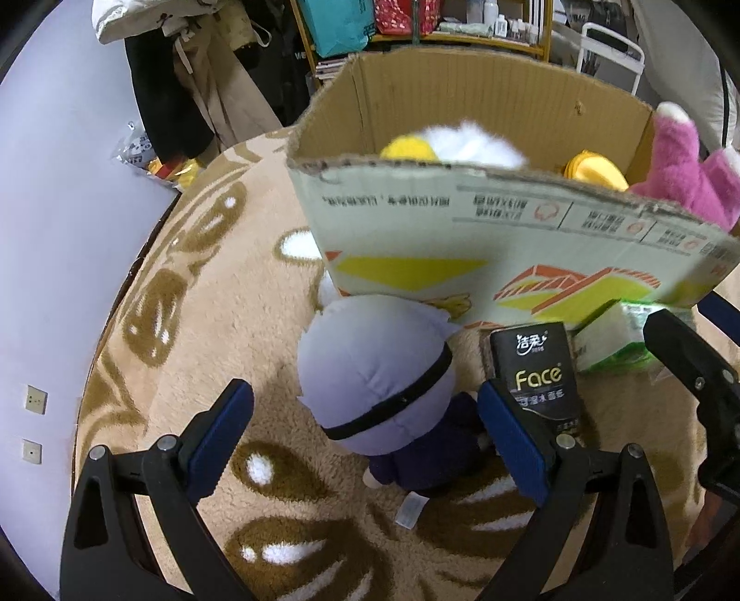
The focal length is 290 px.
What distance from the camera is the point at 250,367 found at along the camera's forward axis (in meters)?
0.165

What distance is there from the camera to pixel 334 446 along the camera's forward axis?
13.7 centimetres

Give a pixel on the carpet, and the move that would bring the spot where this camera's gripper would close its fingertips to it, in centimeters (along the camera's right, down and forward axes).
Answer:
(208, 323), offset (-11.7, -1.9, 5.9)

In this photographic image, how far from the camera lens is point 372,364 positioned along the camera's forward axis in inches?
4.05

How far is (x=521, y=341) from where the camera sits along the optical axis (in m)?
0.127

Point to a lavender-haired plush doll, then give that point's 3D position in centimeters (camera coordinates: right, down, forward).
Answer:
(379, 370), at (0.5, 2.5, 10.2)

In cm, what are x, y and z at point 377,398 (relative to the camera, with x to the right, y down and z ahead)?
(0.4, 3.5, 9.9)

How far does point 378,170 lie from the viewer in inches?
2.62

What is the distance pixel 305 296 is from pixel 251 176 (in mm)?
172

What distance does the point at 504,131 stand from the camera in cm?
16.6

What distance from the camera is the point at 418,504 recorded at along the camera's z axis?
4.71 inches

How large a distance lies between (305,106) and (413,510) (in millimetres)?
1047

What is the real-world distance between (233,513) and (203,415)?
0.107 m

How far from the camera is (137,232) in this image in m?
0.779

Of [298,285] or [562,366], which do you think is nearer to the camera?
[562,366]

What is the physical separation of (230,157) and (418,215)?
0.366 m

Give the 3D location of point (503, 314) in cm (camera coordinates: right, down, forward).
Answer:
(7.0, 0.6, 13.3)

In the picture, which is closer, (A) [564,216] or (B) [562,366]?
(A) [564,216]

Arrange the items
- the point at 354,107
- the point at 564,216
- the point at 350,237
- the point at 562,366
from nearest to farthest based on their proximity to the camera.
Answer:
the point at 564,216 → the point at 350,237 → the point at 562,366 → the point at 354,107

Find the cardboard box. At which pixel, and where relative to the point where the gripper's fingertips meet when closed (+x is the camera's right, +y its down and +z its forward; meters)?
[462, 241], offset (0.032, -0.054, -0.043)
